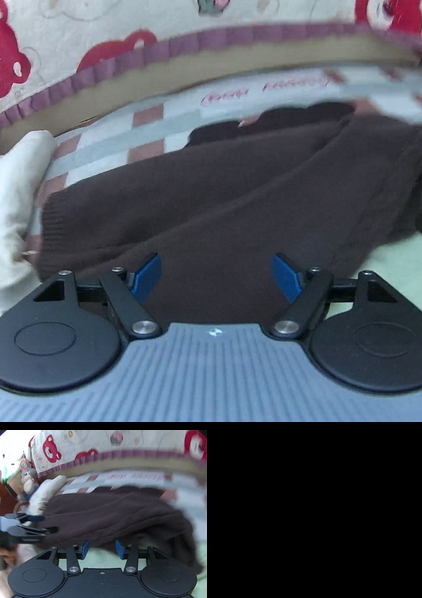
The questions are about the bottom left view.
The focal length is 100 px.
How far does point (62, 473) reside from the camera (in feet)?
2.22

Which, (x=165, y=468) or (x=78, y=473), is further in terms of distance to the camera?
(x=78, y=473)

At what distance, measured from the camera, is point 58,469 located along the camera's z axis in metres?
0.65

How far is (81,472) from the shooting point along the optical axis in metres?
0.62

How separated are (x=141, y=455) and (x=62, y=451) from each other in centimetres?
50.7

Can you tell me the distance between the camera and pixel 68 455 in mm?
515

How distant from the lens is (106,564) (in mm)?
208

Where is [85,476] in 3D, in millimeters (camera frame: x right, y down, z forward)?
(-118, -288, 586)

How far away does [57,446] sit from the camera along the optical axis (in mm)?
468

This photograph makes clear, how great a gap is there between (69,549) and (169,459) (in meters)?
0.52

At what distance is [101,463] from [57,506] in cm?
35.4

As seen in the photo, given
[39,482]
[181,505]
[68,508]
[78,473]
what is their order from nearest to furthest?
[181,505], [68,508], [78,473], [39,482]

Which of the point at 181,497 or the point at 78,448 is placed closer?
the point at 181,497

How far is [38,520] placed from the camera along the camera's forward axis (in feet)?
0.78

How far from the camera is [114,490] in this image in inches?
15.49

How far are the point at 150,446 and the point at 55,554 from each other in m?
0.50

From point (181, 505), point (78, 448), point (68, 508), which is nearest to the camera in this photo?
point (181, 505)

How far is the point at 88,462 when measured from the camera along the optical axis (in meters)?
0.53

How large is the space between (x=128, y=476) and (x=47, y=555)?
0.47m

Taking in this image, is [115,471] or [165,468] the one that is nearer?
[165,468]

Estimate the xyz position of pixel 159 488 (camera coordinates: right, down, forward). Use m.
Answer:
(0.220, -0.122, 0.319)

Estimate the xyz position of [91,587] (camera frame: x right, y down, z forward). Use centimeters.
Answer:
(-0.6, 3.6, 4.3)

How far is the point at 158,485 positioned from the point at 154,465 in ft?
0.50
